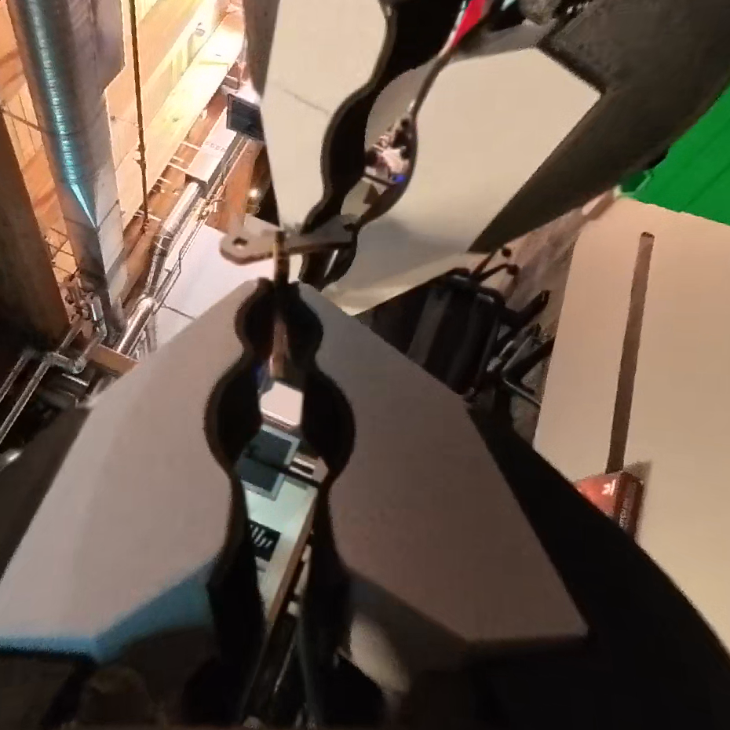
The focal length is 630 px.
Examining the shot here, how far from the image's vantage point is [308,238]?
0.155m

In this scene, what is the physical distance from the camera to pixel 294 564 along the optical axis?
2.229 m

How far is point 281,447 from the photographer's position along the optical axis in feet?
7.327

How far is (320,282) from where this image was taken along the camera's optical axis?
0.539 ft

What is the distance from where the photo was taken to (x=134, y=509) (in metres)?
0.075

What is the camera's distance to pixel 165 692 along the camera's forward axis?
69 mm

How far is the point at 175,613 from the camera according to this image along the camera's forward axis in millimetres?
66

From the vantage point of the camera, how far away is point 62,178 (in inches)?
144.15

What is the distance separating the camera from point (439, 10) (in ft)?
0.432

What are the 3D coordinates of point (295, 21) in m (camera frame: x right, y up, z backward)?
(-0.016, 0.068, -0.122)
